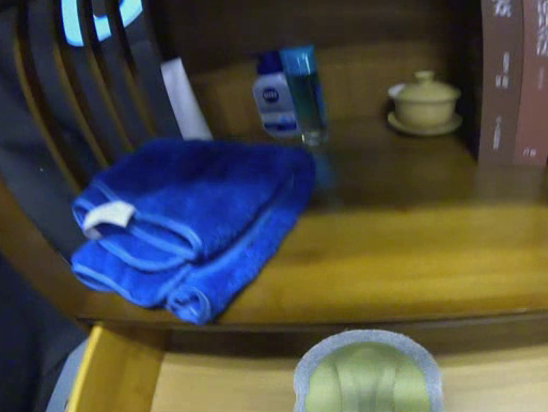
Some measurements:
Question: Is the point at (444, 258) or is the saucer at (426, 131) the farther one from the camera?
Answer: saucer at (426, 131)

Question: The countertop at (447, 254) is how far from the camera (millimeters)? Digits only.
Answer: 215

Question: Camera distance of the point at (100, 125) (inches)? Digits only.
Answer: 13.5

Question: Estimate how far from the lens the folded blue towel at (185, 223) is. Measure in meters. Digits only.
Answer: 0.235

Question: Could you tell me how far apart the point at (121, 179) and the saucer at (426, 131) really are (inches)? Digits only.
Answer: 12.3

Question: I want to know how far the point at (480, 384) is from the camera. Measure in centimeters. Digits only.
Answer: 21.7

